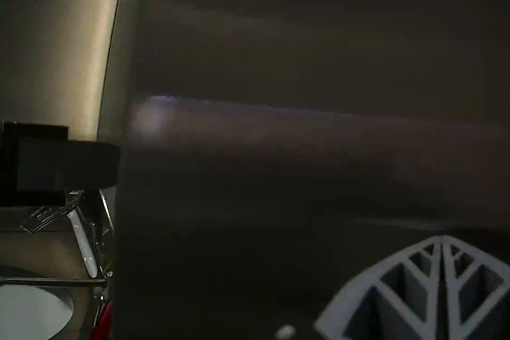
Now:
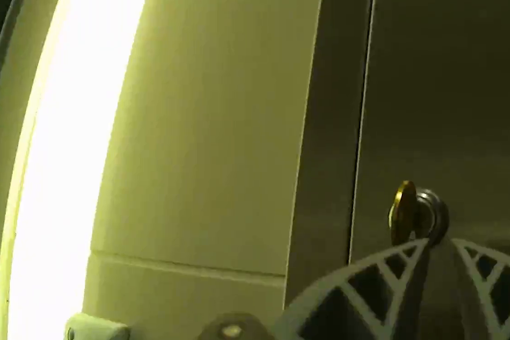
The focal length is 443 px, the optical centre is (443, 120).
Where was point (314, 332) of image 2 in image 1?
on the gripper
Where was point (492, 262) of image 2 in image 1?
on the gripper
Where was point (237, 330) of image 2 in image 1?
on the gripper
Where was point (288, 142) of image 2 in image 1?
out of view
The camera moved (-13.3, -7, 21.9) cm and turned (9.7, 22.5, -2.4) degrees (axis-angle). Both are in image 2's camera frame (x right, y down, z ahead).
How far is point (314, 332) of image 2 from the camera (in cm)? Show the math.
In image 1: it moves with the camera, so can't triangulate
Depth ≈ 8.2 cm
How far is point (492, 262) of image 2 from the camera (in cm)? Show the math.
In image 1: it moves with the camera, so can't triangulate
Depth ≈ 11.1 cm
